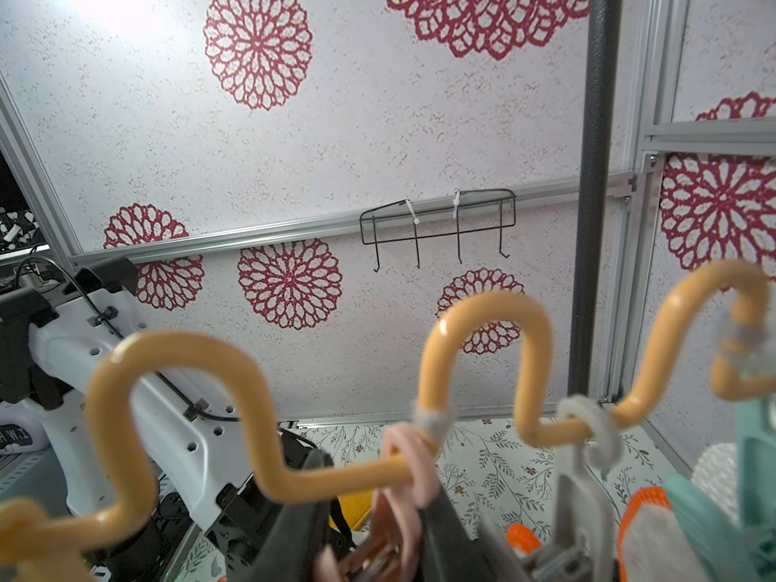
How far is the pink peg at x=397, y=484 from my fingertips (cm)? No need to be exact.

2 cm

